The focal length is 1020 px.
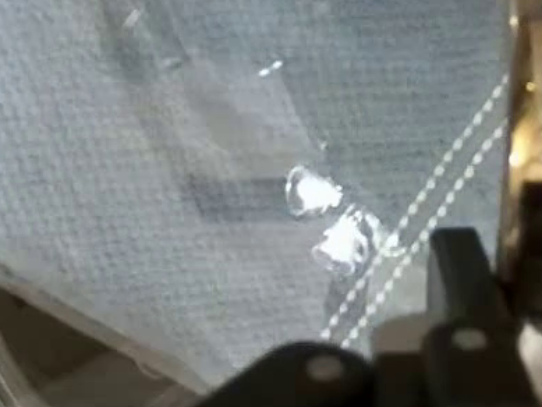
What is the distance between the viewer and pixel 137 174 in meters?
0.359

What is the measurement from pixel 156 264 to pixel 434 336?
0.247m

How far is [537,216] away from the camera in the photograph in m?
0.151

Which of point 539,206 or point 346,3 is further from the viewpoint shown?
point 346,3

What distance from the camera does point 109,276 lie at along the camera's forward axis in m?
0.369

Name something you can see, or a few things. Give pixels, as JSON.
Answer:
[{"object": "round metal-rimmed glass lid", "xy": [382, 53]}]

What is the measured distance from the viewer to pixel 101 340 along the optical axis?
376 millimetres

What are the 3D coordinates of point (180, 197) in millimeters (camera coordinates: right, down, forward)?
(-31, -2, 361)

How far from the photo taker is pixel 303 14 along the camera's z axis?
0.338 m

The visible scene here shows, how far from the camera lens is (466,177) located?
0.354 m

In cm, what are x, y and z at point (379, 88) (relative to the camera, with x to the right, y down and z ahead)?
(3.7, -3.9, 34.6)

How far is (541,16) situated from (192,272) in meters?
0.226

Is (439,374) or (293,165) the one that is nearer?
(439,374)

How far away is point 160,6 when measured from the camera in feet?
1.112

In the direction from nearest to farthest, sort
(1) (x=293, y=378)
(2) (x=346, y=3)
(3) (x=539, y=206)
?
(1) (x=293, y=378)
(3) (x=539, y=206)
(2) (x=346, y=3)

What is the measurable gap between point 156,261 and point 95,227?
0.024 metres

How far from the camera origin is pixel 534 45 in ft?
0.525
